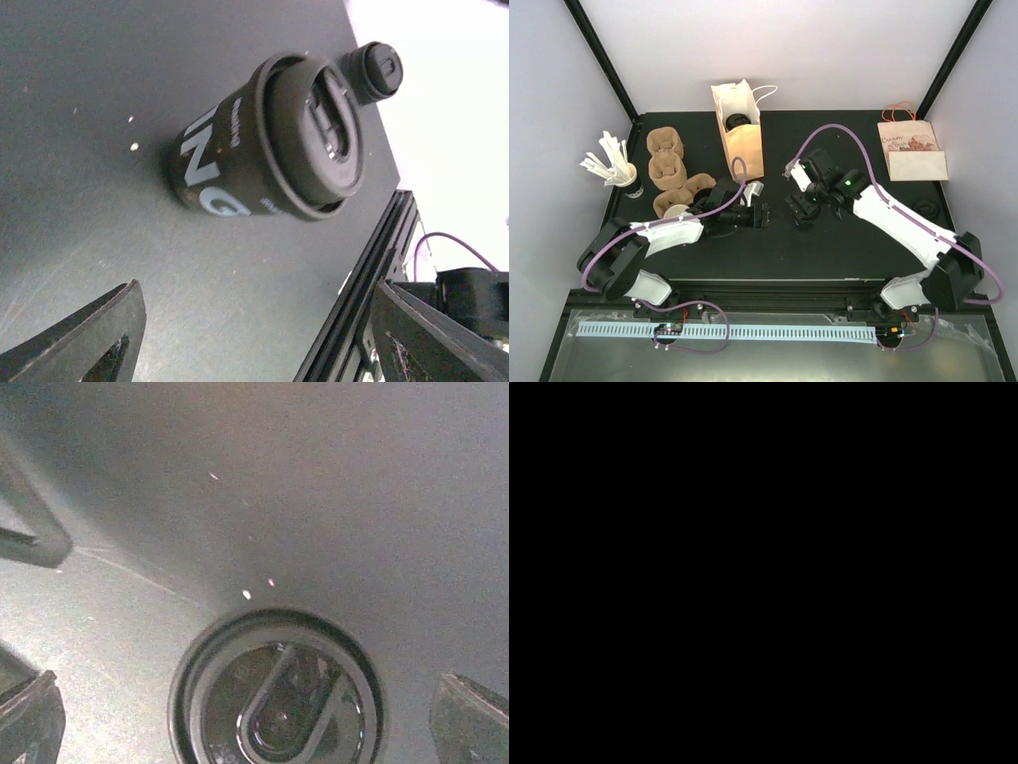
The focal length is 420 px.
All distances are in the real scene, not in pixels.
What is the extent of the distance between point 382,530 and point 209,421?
0.447ft

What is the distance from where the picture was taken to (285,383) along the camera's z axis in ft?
0.941

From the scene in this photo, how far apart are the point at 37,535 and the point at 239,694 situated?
4.32 inches

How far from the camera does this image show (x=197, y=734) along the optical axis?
158 mm

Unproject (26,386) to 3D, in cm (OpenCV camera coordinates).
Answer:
(-15.3, -12.5, 26.8)

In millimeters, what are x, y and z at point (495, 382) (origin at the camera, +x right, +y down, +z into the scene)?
(173, -137, 303)

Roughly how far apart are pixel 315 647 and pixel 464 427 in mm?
223

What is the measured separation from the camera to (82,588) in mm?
262

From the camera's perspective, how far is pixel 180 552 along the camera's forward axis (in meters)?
0.270

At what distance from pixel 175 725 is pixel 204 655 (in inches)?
1.16

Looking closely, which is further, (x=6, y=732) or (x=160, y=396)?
(x=160, y=396)

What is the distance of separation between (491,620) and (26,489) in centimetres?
28.5

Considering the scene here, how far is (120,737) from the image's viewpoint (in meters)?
0.258

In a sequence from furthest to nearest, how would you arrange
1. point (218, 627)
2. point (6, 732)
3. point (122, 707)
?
point (122, 707) → point (218, 627) → point (6, 732)

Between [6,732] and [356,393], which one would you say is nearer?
[6,732]

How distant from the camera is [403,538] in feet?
0.937

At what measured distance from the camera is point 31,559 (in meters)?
0.184

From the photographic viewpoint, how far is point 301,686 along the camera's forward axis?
0.540 ft

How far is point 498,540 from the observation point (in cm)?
29.2

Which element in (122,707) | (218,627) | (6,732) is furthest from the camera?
(122,707)

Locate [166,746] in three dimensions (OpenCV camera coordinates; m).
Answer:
(-0.053, 0.105, 0.260)

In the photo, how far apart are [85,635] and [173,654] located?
5.6 cm
